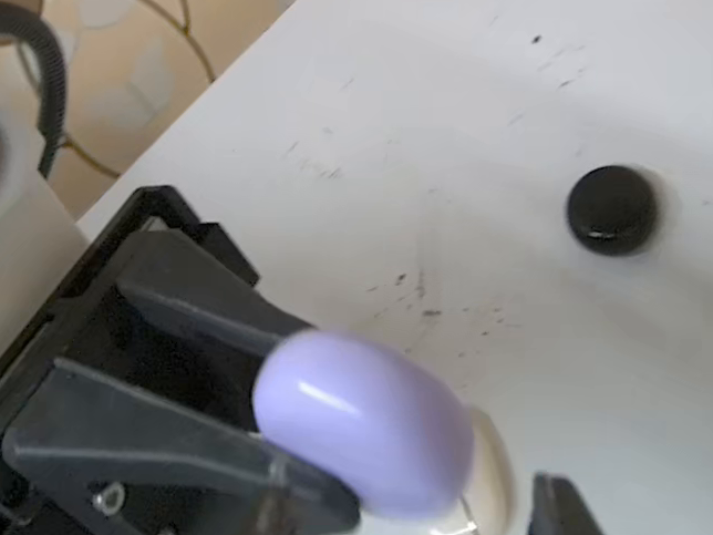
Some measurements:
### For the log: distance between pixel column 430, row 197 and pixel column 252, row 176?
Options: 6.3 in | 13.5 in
6.3 in

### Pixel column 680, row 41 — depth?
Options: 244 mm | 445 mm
445 mm

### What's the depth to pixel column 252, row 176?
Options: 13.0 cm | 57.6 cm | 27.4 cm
57.6 cm

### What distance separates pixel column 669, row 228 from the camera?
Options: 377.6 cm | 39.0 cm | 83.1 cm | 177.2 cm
39.0 cm

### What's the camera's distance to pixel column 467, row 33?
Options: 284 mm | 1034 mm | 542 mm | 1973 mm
542 mm

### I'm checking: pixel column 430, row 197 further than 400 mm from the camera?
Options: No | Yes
Yes

